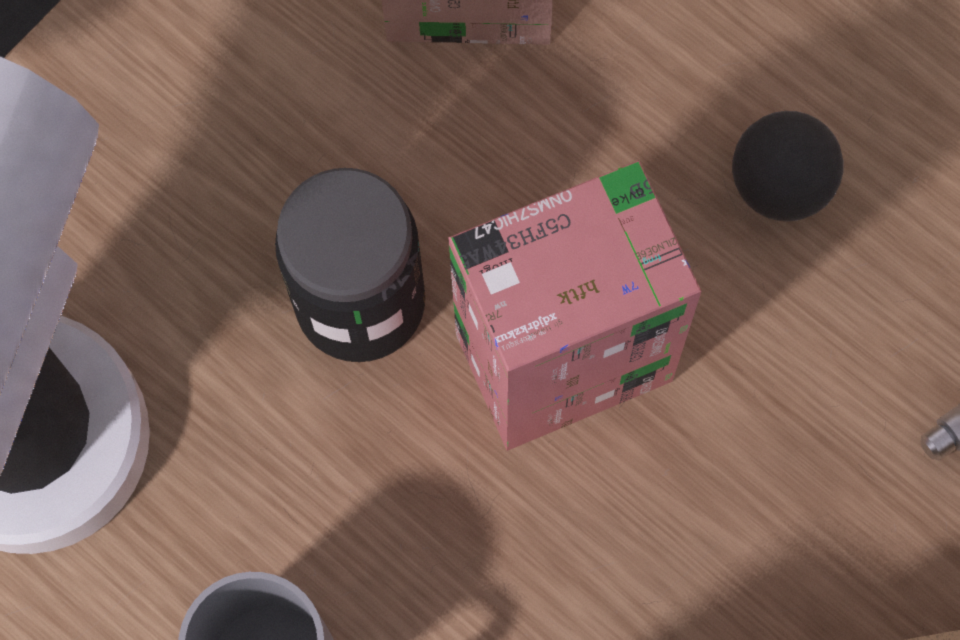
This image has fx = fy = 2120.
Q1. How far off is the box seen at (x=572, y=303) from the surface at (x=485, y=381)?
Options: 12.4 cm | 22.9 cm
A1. 12.4 cm

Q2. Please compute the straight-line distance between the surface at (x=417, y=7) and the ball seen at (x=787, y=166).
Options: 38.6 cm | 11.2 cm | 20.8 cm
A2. 20.8 cm

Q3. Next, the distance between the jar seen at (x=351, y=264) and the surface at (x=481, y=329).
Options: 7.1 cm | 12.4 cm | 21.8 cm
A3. 7.1 cm

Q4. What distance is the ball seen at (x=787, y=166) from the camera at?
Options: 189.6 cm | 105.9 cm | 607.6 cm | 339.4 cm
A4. 105.9 cm

